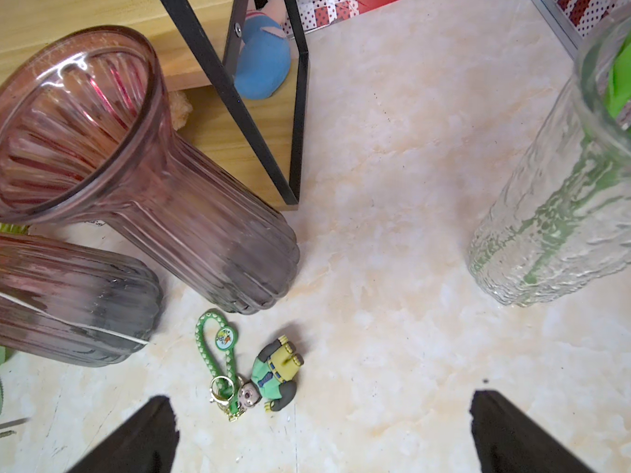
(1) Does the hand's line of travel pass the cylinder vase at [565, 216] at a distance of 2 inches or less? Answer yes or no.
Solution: no
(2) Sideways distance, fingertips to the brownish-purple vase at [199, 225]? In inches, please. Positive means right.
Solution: -3
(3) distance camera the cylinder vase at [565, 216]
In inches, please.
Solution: 6
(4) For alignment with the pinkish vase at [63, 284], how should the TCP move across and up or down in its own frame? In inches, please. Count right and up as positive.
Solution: (-8, -2)
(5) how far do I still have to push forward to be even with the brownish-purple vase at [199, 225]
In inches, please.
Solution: 4
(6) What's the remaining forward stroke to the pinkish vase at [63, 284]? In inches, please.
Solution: 5
